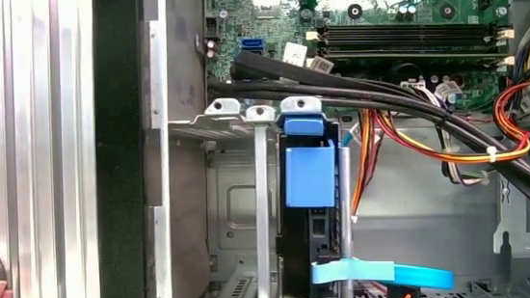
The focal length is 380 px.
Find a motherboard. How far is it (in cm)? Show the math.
Position in the image: (396, 7)
Endpoints: (205, 20), (508, 20)
Span in pixels = 508 − 205 = 303 px
True span ≈ 24.5 cm
Depth = focal length × true span ÷ span in pixels = 380 × 24.5 ÷ 303 = 30.7 cm
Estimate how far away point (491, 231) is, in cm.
32.7
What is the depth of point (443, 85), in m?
0.292
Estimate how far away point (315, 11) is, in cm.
30.7
